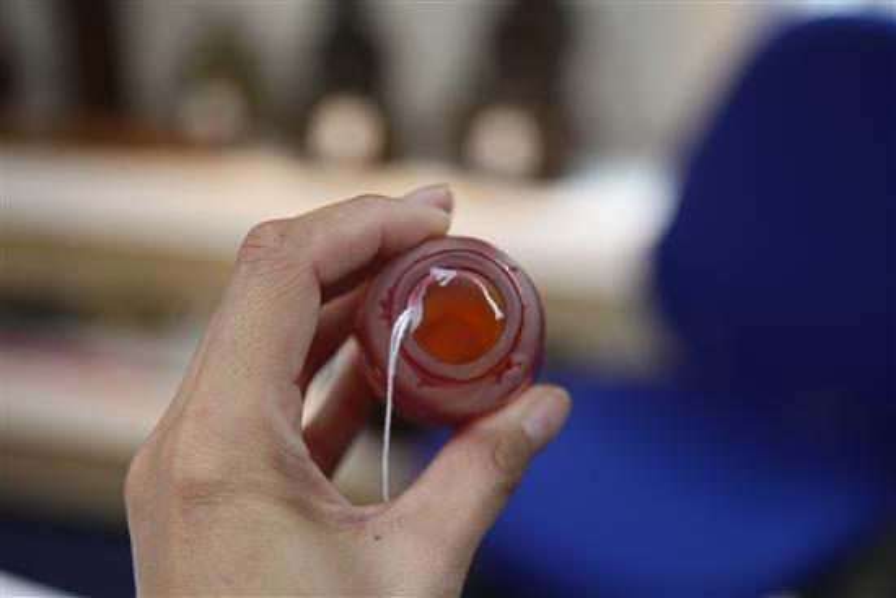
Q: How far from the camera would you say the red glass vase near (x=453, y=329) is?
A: 0.351 metres, roughly.
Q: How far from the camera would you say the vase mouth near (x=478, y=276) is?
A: 0.351 metres, roughly.
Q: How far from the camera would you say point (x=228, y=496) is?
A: 0.324 metres, roughly.
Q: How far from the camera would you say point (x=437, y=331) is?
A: 0.350 metres, roughly.
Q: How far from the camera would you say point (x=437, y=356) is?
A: 0.349 metres, roughly.
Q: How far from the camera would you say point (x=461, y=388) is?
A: 0.352 metres, roughly.
